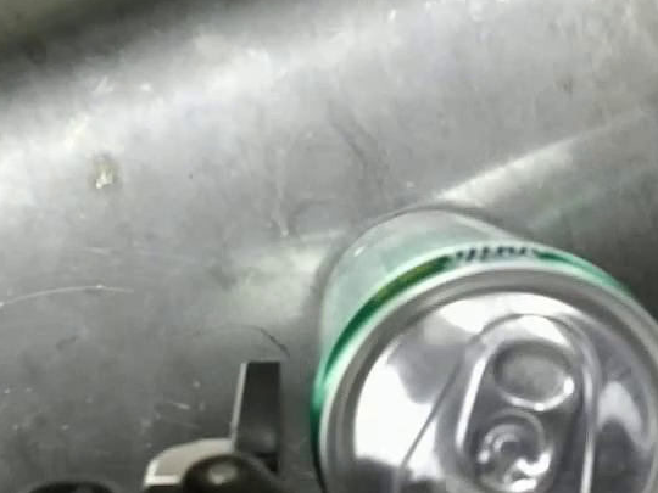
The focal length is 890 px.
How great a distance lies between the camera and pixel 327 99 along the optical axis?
0.21m

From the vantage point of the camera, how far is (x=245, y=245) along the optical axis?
21.2 cm

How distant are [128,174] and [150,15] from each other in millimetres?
37

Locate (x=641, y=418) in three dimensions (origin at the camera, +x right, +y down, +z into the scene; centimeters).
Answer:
(4.6, 2.5, 13.1)

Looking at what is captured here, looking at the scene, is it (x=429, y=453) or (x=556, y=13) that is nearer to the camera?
(x=429, y=453)

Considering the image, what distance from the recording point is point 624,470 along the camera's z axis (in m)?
0.13

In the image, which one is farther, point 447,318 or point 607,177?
point 607,177

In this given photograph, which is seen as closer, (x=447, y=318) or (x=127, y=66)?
(x=447, y=318)

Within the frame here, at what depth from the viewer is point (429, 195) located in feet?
0.70

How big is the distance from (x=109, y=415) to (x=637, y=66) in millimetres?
150

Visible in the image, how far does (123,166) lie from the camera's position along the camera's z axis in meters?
0.21

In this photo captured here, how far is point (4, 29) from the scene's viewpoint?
20.9 centimetres

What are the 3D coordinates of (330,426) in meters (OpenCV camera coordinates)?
(0.000, 0.027, 0.131)

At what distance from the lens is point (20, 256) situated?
212 mm

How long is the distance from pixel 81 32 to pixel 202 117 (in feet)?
0.11

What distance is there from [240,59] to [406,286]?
3.89 inches

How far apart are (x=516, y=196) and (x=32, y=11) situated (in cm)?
12.0

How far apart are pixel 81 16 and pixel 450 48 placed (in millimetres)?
85

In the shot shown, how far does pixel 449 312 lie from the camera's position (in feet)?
0.43

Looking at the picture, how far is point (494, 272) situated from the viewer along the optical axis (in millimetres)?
128

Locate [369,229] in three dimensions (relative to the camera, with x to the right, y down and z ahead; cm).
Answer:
(0.9, -0.4, 21.0)
